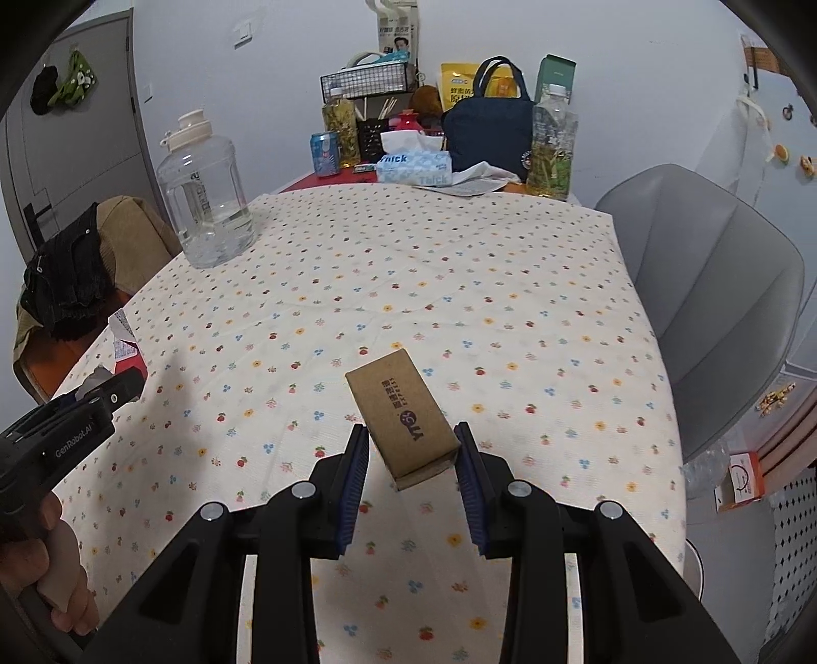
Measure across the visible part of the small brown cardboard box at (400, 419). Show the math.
Physical size ≈ 2.6 cm
Endpoints: (370, 434), (435, 402)
Apparent size = √((435 - 370)² + (434 - 402)²) = 72 px
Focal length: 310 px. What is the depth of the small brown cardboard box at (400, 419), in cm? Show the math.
Distance = focal length × physical size / apparent size = 310 × 2.6 / 72 = 11.2 cm
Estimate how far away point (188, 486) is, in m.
0.162
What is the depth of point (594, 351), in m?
0.232
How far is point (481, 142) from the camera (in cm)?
52.5
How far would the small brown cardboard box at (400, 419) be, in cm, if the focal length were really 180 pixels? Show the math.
Distance = focal length × physical size / apparent size = 180 × 2.6 / 72 = 6.5 cm
